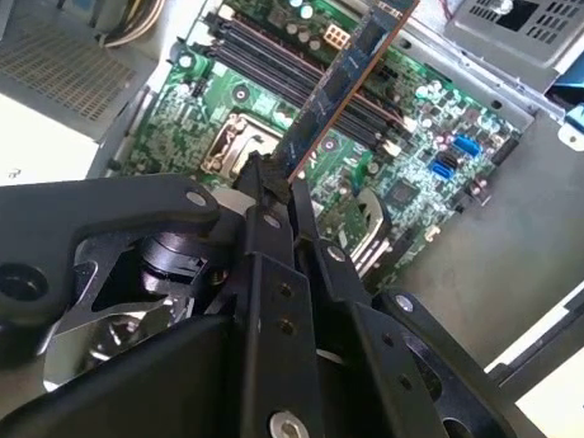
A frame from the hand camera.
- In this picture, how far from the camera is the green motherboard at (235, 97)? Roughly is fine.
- Roughly 352 mm
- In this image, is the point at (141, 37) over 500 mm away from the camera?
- No
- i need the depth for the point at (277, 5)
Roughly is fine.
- Roughly 320 mm
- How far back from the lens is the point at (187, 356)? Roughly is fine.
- Roughly 75 mm
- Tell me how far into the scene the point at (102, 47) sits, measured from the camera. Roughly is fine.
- Roughly 310 mm
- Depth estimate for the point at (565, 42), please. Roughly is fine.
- Roughly 226 mm
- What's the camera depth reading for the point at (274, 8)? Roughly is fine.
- Roughly 318 mm
